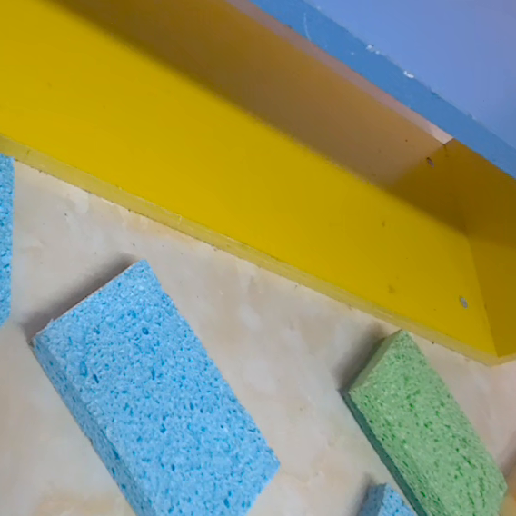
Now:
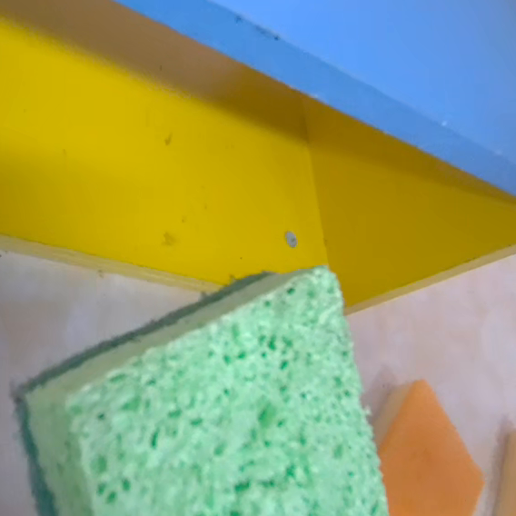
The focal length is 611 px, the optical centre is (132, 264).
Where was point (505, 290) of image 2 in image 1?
out of view
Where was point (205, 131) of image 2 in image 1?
[403, 220]
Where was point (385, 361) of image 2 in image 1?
out of view
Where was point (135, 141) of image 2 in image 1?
[365, 222]
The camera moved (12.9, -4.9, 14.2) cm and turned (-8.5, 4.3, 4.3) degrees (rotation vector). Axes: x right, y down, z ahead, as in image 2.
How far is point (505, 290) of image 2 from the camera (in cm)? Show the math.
Same point in image 1: out of view, so can't triangulate
Depth ≈ 50.3 cm
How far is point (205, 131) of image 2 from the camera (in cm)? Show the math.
Same point in image 1: (403, 220)
Lens distortion: small, but non-square pixels can throw off triangulation
Depth ≈ 33.2 cm
